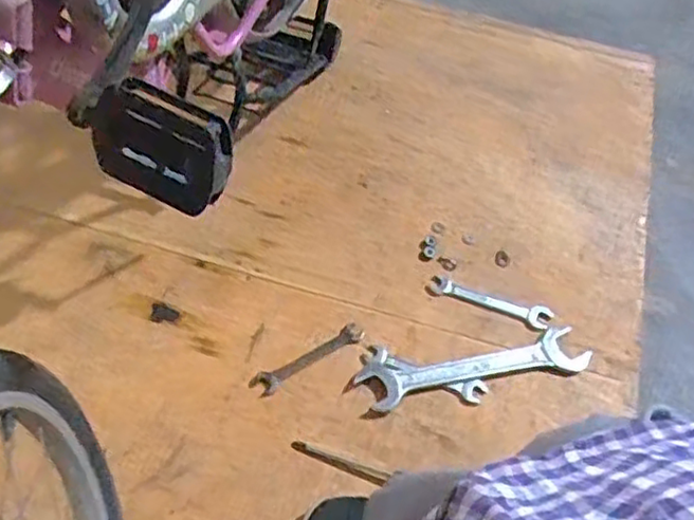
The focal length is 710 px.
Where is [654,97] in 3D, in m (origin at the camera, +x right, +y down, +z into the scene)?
(0.488, -0.258, 1.120)

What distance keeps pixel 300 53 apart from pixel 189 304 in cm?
41.7

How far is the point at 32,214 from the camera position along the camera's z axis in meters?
0.933

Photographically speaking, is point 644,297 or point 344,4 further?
point 344,4

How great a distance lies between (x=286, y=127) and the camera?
1021 mm

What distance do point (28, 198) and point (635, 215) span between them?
0.838 meters

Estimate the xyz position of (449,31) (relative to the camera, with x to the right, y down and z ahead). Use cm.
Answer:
(16.7, -37.4, 115.1)

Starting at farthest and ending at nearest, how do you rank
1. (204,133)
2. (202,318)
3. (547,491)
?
(202,318), (204,133), (547,491)

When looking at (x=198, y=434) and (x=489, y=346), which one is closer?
(x=198, y=434)

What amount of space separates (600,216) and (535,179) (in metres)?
0.104

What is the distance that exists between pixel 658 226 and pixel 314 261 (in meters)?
0.492

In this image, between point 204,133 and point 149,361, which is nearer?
point 204,133

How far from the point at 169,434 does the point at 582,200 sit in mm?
641

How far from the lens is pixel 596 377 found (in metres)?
0.857

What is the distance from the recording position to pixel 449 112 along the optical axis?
1077 mm

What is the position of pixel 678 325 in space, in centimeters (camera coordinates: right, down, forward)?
(43.6, 8.6, 92.8)

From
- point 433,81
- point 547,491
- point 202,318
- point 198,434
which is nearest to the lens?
point 547,491

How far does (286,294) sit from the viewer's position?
88.8 centimetres

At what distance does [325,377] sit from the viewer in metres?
0.831

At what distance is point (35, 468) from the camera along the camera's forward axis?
74.3 cm

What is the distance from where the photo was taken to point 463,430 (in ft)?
2.654

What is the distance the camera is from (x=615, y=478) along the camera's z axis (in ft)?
0.850

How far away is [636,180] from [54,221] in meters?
0.822
